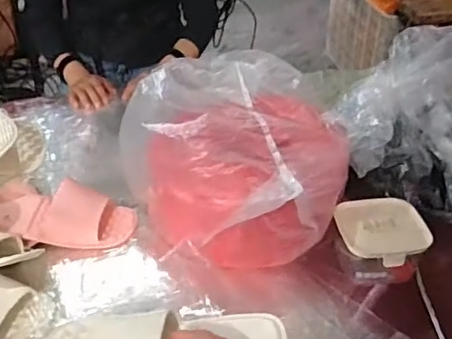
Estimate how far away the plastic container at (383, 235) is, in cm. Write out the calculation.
Opposite edges: (340, 239), (433, 239)
Physical size: about 12.5 cm
Size in pixels = 433 - 340 = 93 px
Focal length: about 530 px
Depth = focal length * physical size / size in pixels = 530 * 12.5 / 93 = 71.2 cm
